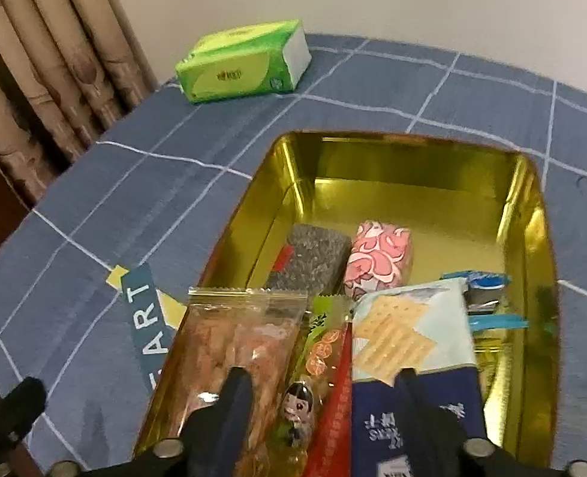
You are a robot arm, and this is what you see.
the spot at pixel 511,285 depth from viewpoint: 19.7cm
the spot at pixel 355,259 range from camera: 20.5cm
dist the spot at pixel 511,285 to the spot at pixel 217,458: 20.0cm
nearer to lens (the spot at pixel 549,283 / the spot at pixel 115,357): The spot at pixel 549,283
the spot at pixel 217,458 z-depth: 6.8cm
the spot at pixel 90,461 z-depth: 18.0cm
